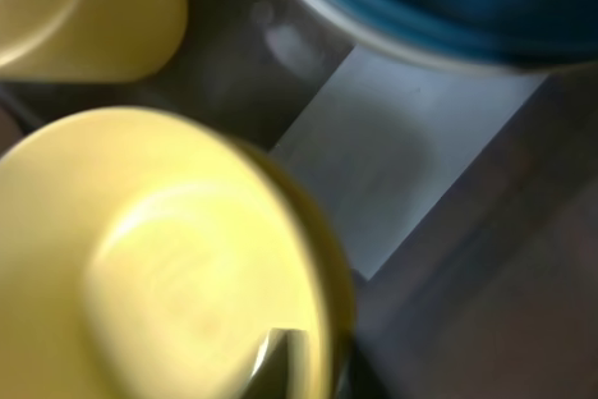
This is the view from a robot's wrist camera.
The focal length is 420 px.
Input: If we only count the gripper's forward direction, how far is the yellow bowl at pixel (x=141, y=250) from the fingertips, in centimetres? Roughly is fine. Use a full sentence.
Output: Measured along the approach axis, the fingertips are short of the yellow bowl at pixel (x=141, y=250) by 6 cm.
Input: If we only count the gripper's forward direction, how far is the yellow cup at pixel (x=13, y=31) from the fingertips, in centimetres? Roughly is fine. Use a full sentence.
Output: Measured along the approach axis, the fingertips are short of the yellow cup at pixel (x=13, y=31) by 2 cm.
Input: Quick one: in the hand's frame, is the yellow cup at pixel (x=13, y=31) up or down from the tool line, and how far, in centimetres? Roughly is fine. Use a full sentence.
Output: The gripper's vertical error to the yellow cup at pixel (x=13, y=31), expressed in its own frame, is 7 cm up.
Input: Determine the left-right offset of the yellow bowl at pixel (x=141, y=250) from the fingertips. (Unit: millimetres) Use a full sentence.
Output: Taken left-right from the claw, the yellow bowl at pixel (x=141, y=250) is located 63 mm to the left.
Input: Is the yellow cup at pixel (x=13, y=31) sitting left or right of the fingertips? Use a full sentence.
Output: With respect to the fingers, the yellow cup at pixel (x=13, y=31) is located on the left.
